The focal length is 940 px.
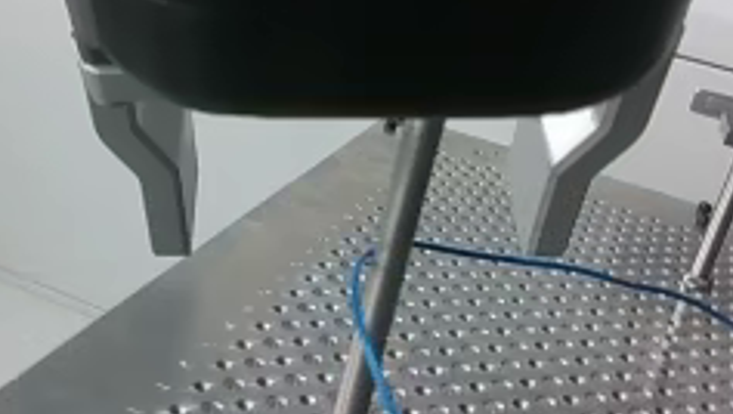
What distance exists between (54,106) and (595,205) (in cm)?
104.7

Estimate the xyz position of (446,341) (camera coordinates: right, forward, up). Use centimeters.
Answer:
(3.9, 46.5, -6.6)

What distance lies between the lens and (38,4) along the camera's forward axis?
1.428m

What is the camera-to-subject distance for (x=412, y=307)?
491mm

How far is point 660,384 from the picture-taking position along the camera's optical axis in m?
0.475

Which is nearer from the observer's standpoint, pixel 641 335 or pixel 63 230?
pixel 641 335

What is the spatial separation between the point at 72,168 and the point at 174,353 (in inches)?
46.44

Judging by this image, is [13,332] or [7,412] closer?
[7,412]

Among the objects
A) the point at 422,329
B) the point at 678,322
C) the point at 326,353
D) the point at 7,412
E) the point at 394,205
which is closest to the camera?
the point at 394,205

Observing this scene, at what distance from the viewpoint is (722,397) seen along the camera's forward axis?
0.478 meters

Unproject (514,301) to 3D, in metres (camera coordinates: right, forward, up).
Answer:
(0.081, 0.526, -0.052)

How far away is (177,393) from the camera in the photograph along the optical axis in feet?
1.241

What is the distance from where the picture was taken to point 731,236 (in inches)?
27.32

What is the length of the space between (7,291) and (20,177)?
210mm

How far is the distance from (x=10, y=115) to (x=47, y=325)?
14.07 inches

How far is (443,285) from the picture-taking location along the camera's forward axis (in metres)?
0.521

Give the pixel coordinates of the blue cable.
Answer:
(613,279)

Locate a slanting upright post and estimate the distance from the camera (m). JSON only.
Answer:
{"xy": [363, 369], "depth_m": 0.316}

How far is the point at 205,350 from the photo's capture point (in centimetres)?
41.0
